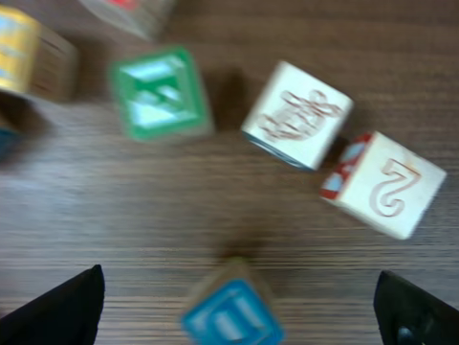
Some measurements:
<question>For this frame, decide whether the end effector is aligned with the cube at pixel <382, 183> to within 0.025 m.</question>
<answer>no</answer>
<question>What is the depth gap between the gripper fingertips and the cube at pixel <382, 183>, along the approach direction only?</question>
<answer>about 0.033 m</answer>
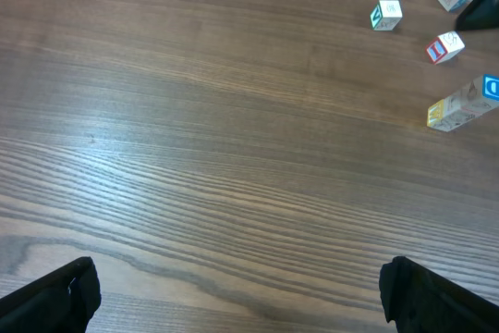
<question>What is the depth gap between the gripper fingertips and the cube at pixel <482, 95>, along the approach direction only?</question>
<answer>about 0.266 m</answer>
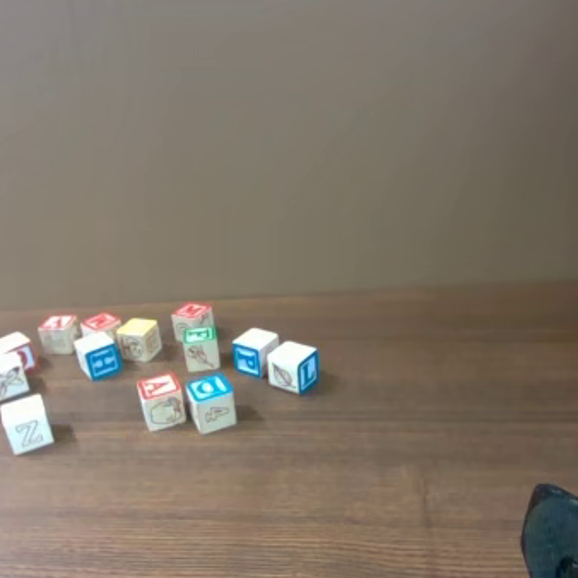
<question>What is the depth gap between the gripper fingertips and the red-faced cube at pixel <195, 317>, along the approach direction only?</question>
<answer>about 0.414 m</answer>
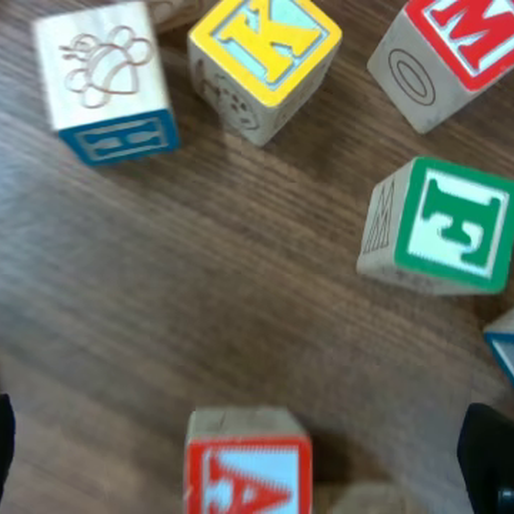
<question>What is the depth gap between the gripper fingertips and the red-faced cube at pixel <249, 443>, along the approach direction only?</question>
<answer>about 0.009 m</answer>
